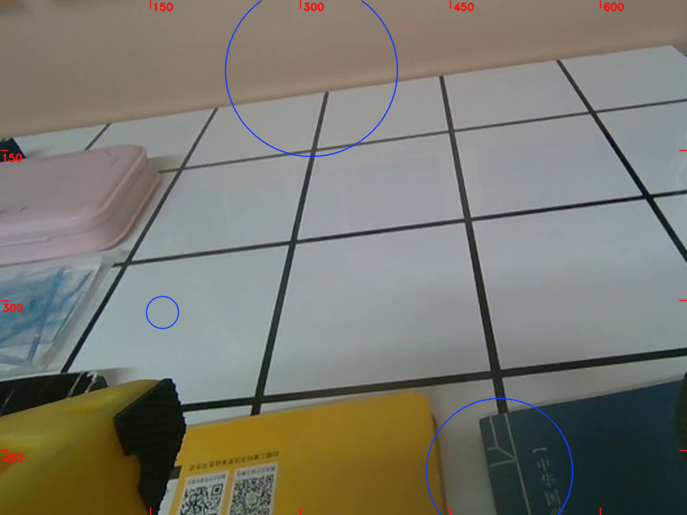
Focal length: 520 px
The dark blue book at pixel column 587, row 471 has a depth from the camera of seven inches.
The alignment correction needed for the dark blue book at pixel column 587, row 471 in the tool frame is two inches to the right and three inches down.
